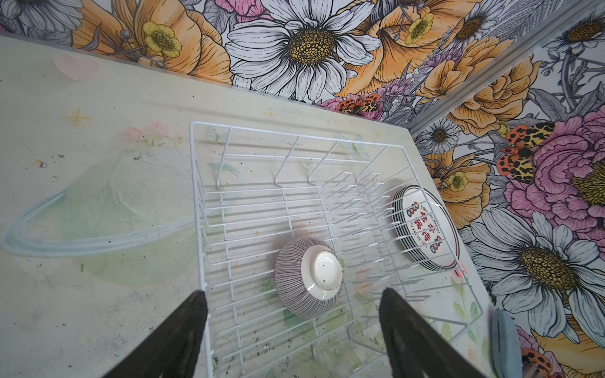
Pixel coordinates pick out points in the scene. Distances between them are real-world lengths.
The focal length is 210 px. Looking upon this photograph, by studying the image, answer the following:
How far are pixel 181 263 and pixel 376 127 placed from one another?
648mm

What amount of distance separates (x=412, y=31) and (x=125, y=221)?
65.2cm

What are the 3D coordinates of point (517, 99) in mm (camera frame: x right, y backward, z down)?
(632, -602, -218)

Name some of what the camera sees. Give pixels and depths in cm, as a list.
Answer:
- ribbed bowl (309,278): 28.9 cm

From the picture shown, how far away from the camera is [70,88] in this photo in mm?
319

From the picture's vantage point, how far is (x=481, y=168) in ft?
2.201

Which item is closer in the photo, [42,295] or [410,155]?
[42,295]

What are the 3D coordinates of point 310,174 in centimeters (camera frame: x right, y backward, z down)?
(3.3, -44.9, -1.4)

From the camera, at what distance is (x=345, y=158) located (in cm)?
55.8

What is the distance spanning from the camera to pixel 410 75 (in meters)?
0.609

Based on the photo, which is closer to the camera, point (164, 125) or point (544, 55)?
point (164, 125)

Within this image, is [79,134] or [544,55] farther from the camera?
[544,55]

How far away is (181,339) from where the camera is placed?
75 millimetres

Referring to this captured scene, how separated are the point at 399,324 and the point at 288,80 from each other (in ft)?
1.741

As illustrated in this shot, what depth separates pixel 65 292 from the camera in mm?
231

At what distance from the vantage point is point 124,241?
0.896ft

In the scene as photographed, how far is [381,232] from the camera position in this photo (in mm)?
501

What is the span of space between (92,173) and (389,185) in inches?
24.48
